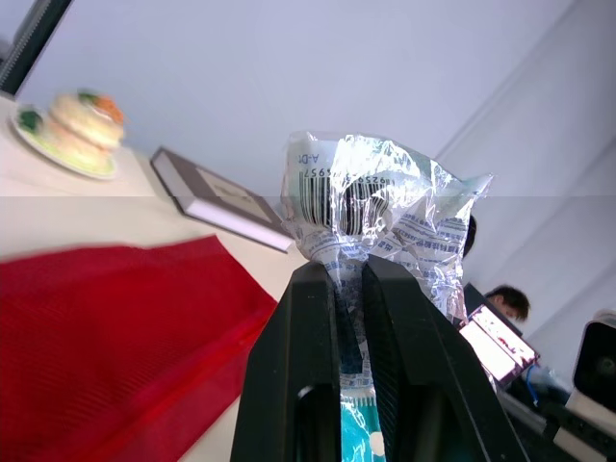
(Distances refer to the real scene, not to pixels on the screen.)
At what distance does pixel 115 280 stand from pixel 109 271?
11 mm

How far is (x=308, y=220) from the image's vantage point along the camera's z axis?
10.2 centimetres

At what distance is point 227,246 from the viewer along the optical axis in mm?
555

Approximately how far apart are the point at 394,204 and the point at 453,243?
2.4 centimetres

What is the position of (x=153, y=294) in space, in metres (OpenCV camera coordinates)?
(-0.137, 0.056, 0.334)

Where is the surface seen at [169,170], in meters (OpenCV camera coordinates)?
(-0.210, -0.091, 0.573)

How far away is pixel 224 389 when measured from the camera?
29.4 cm

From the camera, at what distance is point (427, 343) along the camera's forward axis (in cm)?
6.4

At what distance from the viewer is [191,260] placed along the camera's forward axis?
435 mm

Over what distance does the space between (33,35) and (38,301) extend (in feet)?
1.80

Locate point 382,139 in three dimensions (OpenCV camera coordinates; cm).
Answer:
(2.2, -2.7, 11.1)

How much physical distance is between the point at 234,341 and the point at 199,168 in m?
0.38

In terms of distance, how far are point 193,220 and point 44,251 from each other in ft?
0.89

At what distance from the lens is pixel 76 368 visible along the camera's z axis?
0.728 ft

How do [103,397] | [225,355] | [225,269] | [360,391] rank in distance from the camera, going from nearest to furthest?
[360,391]
[103,397]
[225,355]
[225,269]

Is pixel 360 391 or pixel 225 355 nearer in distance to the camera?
pixel 360 391

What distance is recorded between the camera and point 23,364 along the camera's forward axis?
0.20m

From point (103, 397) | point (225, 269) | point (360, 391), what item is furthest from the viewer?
point (225, 269)

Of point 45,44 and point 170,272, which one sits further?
point 45,44

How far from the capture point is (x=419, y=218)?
11.2 cm

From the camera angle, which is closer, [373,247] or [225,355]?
[373,247]

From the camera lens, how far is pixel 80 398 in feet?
0.68

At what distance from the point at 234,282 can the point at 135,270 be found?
0.14m
